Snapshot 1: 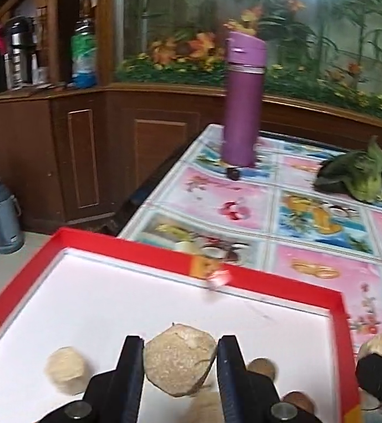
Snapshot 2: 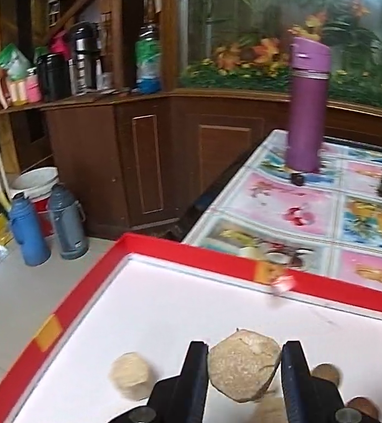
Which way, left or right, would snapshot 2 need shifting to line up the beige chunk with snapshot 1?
Left
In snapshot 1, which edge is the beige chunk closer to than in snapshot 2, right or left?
Left
